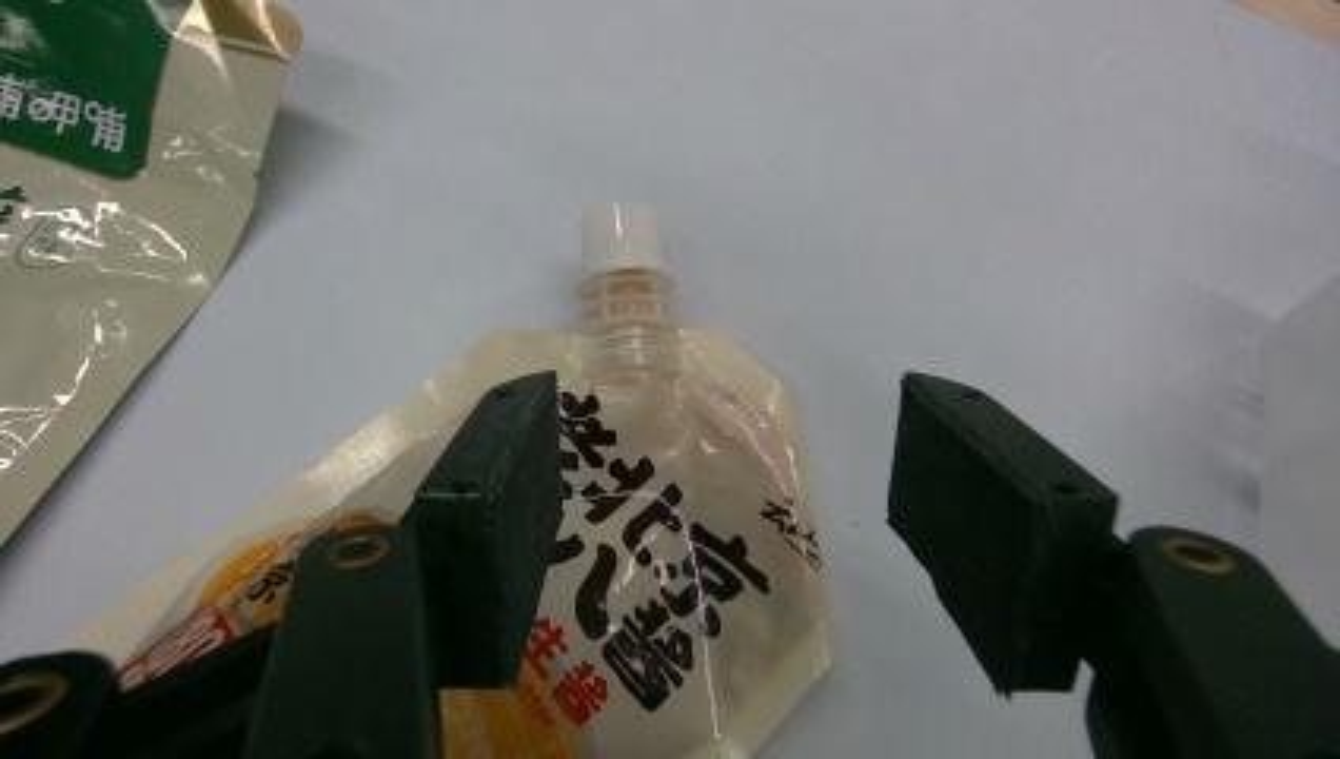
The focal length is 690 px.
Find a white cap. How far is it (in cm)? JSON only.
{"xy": [621, 245], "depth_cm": 17.1}
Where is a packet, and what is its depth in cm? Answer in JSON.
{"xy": [140, 80], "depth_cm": 15.5}
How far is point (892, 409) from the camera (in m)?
0.160
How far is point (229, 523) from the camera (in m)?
0.129
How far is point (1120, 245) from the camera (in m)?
0.196
